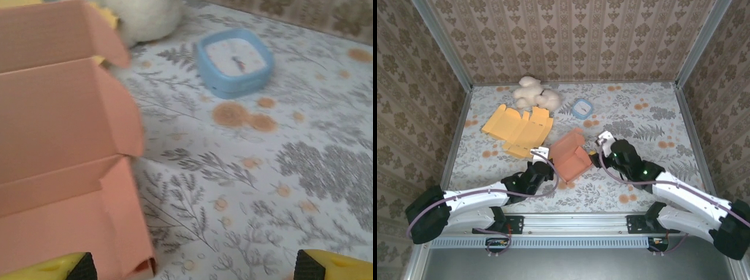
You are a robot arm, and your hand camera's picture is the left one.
Prompt: Gripper needs to go left or right to reach the box at (38,164)?
Response: Left.

Prompt: How far in front of the end effector tip, along its axis, is the box at (38,164)?
Response: 13.8 cm.

